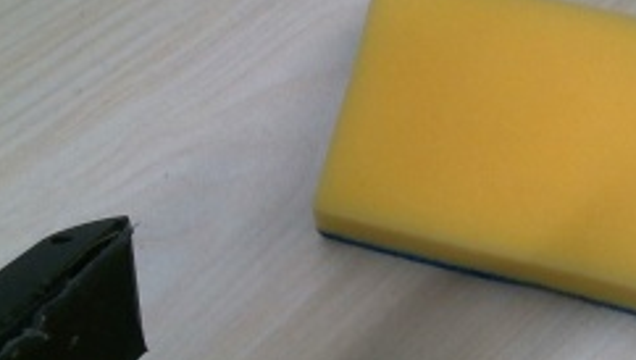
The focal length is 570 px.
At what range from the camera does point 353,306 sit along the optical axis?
6.12 inches

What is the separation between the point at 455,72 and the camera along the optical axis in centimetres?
14.0

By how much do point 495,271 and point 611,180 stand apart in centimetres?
3.5

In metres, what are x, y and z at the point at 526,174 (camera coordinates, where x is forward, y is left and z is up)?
(0.131, -0.049, 0.001)

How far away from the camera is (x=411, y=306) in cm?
15.4

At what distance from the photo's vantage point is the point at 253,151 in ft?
0.564

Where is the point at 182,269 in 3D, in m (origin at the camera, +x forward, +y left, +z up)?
(0.163, 0.038, -0.025)

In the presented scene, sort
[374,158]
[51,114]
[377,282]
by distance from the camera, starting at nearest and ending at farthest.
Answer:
[374,158] < [377,282] < [51,114]

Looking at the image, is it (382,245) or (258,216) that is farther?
(258,216)

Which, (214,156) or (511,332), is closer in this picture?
(511,332)

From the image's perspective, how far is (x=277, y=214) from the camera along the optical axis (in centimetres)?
16.6

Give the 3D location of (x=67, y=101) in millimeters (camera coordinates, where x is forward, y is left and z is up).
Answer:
(181, 76, 24)

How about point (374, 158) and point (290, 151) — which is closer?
point (374, 158)

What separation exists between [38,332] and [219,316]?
0.092 meters

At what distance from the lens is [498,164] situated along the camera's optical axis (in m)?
0.132

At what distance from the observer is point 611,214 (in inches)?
5.00

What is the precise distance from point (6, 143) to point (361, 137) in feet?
0.365

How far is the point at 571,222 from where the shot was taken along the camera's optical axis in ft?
0.417

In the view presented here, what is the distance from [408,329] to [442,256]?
0.028m

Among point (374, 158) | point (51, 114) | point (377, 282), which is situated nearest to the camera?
point (374, 158)

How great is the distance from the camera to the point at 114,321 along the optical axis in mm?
84

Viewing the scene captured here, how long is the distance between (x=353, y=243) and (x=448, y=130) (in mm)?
43

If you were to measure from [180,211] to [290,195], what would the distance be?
32 mm
